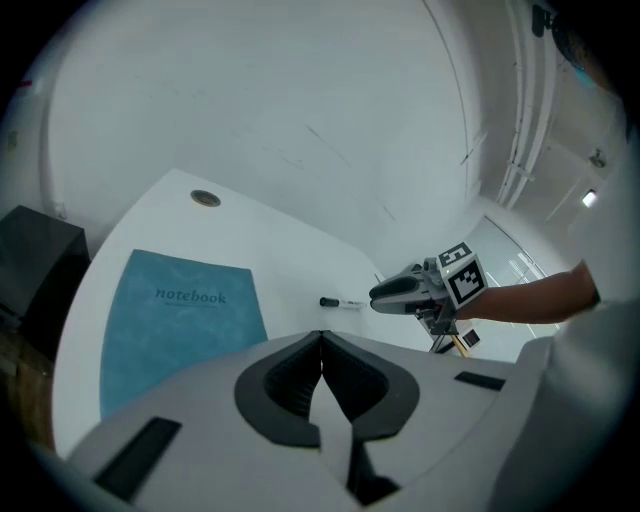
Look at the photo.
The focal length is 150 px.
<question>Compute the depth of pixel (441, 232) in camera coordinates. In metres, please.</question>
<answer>About 1.85 m</answer>
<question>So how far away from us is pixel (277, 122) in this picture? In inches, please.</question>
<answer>About 17 in</answer>
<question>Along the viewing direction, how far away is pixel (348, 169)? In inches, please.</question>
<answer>About 27 in</answer>
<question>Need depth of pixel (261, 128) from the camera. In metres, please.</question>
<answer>About 0.43 m</answer>
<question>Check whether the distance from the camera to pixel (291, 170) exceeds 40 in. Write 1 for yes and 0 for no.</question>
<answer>0</answer>
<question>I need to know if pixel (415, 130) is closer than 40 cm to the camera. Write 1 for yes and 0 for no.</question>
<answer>0</answer>
